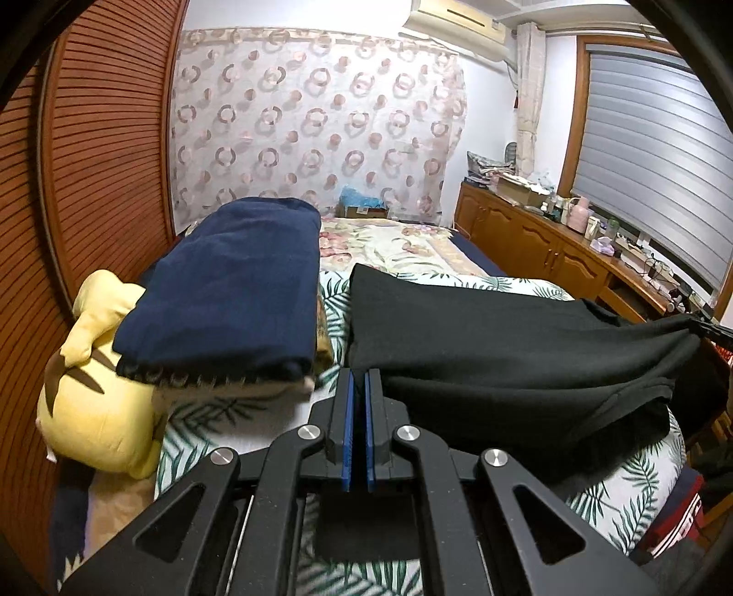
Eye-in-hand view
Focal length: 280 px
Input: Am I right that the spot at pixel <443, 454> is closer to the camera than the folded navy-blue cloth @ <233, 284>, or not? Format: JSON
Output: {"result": true}
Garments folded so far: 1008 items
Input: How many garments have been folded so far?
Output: 1008 items
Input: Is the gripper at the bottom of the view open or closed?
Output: The gripper is nearly closed, with just a narrow gap between its fingers.
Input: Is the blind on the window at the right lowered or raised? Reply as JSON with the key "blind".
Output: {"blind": "lowered"}
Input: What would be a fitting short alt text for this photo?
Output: A robot gripper's view of a bedroom with fabric laid out on a leaf-patterned bed cover.
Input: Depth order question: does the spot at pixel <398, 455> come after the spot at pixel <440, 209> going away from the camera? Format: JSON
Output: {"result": false}
